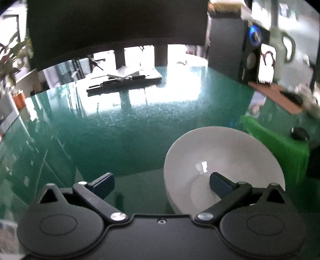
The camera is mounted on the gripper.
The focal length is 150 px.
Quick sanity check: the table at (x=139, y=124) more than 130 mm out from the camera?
Yes.
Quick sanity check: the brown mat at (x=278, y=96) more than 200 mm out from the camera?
Yes.
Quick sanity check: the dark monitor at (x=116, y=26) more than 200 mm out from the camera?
Yes.
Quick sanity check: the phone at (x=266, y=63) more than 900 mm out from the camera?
No.
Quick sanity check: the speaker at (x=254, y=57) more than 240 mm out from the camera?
Yes.
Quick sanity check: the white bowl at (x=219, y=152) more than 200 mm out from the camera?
No.
